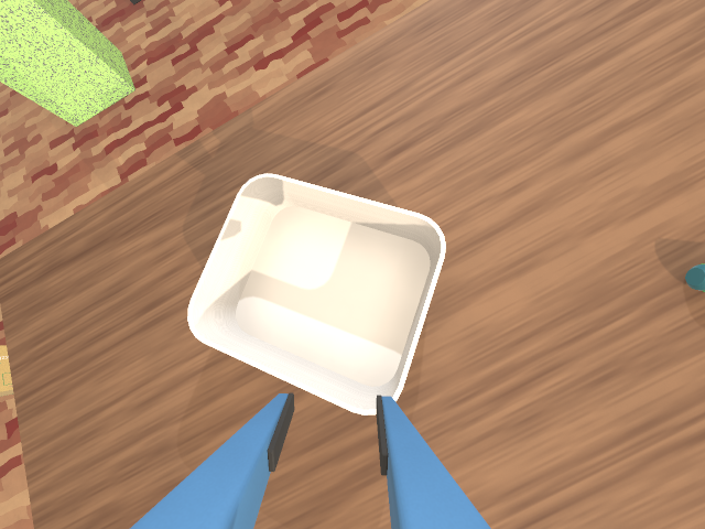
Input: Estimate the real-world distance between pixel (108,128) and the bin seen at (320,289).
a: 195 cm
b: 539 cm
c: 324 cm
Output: a
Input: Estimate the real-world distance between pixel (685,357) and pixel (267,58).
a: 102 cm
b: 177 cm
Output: b
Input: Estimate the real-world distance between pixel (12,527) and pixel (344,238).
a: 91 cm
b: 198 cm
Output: b
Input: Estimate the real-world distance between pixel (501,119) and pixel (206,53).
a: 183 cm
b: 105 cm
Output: a
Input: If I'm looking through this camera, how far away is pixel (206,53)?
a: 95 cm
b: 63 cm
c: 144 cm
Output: c
